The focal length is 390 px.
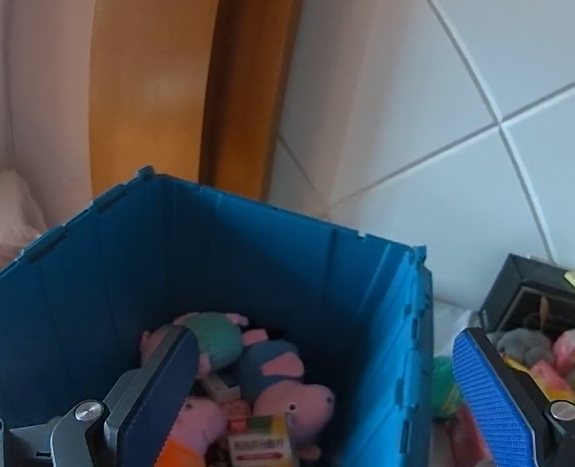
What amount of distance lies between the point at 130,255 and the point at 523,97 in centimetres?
75.0

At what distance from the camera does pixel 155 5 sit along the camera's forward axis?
60.3 centimetres

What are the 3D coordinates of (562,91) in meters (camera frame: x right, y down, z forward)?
(0.538, -0.284, 0.587)

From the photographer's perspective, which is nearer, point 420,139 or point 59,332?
point 59,332

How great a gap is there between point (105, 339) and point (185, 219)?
0.686 feet

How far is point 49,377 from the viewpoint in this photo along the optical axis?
1.214 ft

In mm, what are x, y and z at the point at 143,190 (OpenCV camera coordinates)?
(-201, -58, 510)

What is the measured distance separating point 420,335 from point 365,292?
0.623ft

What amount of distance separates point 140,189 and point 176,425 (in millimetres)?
307

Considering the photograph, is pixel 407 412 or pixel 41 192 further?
pixel 41 192

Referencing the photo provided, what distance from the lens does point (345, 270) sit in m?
0.515

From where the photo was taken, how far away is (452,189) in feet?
2.497

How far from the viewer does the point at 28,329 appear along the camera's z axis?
0.335 metres

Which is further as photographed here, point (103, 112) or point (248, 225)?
point (103, 112)

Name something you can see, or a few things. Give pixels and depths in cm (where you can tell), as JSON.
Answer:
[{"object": "black box", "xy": [542, 299], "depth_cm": 66.1}, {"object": "grey plush", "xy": [523, 346], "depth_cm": 66.7}, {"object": "teal-backed plush", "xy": [216, 337], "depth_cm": 51.4}, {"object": "blue crate", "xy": [385, 400]}]

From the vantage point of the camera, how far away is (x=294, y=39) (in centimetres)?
65.7

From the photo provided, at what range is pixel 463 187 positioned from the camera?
0.751 metres

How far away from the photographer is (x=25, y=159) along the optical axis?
1139mm
